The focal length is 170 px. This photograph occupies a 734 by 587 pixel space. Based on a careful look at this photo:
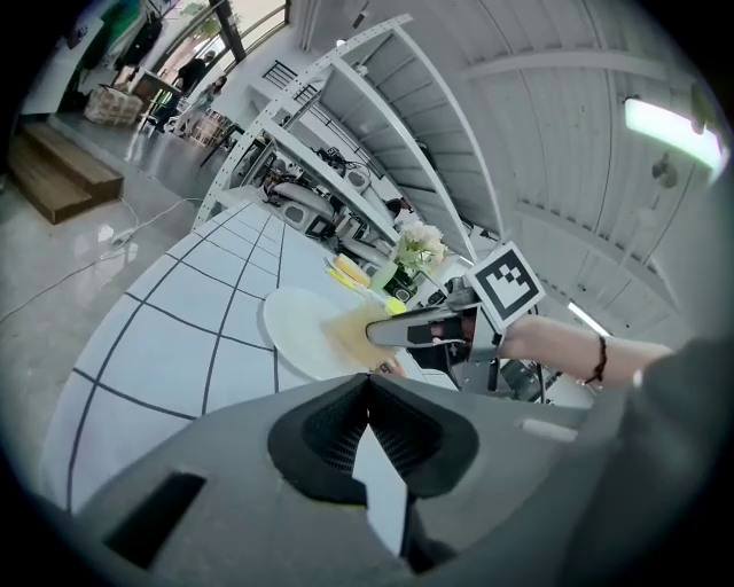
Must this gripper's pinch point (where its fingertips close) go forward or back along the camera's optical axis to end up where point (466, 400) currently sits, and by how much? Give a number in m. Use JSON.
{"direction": "back", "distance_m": 0.049}

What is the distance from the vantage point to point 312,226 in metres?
0.98

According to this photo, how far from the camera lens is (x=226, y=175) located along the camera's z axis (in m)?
0.52

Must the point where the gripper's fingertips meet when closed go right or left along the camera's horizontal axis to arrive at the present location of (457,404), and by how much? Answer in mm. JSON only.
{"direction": "right", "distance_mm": 29}

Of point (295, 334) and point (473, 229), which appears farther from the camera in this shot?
point (473, 229)

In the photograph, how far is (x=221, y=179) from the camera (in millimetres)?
519

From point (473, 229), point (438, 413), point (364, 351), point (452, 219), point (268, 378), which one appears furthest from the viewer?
point (473, 229)

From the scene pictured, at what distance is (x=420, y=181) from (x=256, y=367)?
4.366ft

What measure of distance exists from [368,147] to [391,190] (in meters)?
3.77

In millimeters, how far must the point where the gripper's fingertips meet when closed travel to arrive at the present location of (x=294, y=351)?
92

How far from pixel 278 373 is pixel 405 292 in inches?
61.48

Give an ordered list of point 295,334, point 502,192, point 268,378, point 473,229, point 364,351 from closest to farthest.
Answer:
1. point 268,378
2. point 295,334
3. point 364,351
4. point 473,229
5. point 502,192

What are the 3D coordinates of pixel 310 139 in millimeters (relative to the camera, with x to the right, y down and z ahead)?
(-1708, -4497, 4030)

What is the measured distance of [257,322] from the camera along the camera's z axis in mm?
156

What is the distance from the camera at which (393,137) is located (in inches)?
30.45

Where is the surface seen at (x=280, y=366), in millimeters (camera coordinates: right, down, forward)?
(-78, 68, 137)

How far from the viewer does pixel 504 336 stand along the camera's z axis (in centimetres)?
12.9

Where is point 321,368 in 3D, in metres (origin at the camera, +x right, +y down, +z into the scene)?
(-0.047, 0.080, 0.165)

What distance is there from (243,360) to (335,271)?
0.34m

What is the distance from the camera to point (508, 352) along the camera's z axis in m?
0.14

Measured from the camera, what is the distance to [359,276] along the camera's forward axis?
480 millimetres

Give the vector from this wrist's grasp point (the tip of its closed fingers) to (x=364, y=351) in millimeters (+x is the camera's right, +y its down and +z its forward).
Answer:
(-12, 23, 98)

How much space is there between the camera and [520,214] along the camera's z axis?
2.02 meters

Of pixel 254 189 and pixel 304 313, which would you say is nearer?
pixel 304 313

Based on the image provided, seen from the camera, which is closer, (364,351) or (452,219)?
(364,351)

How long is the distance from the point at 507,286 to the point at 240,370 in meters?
0.24

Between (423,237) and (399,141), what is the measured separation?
74.9cm
